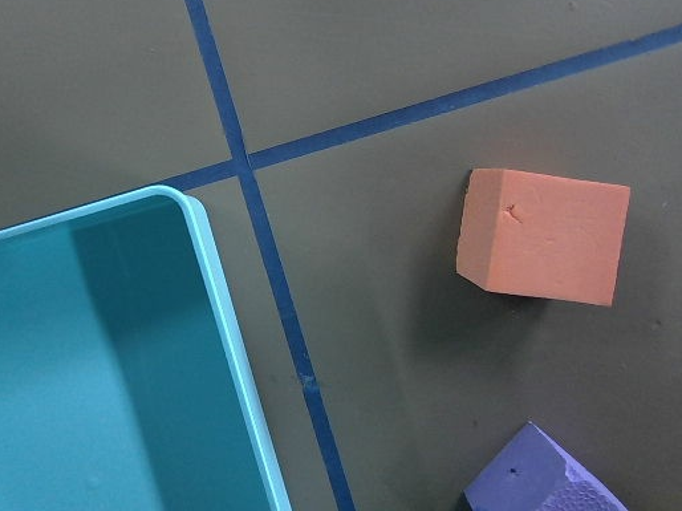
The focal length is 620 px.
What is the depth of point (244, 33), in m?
0.358
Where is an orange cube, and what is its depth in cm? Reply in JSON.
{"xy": [543, 234], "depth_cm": 30.4}
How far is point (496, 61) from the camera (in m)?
0.357
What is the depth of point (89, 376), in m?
0.368
